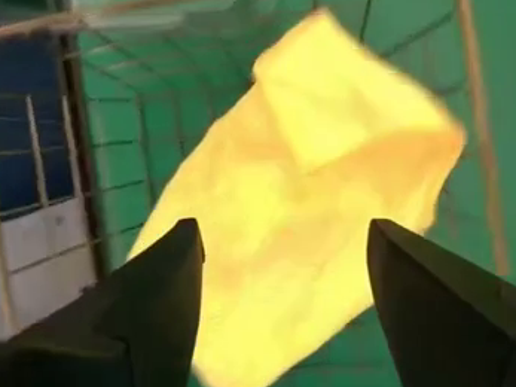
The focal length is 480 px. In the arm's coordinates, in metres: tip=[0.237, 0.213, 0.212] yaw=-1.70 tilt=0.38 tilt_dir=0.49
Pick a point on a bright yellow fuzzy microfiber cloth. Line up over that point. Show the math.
Bright yellow fuzzy microfiber cloth: pixel (329, 154)
Going straight down, the gripper lands at: (326, 186)
Error right in the picture ≈ 0.003 m
Error up in the picture ≈ 0.017 m
Picture right, in the arm's axes = (cos(yaw), sin(yaw)) = (cos(-1.70), sin(-1.70)) = (-0.129, -0.992)
Picture up, in the arm's axes = (-sin(yaw), cos(yaw)) = (0.992, -0.129)
Move = error right × picture right + error up × picture up = 0.003 × (-0.129, -0.992) + 0.017 × (0.992, -0.129) = (0.016, -0.005) m
Target = tip + move = (0.237, 0.213) + (0.016, -0.005) = (0.253, 0.208) m
Distance to move = √(0.016² + (-0.005)²) = 0.017 m
Lined up already (within 0.02 m)? 0.017 < 0.02, so yes
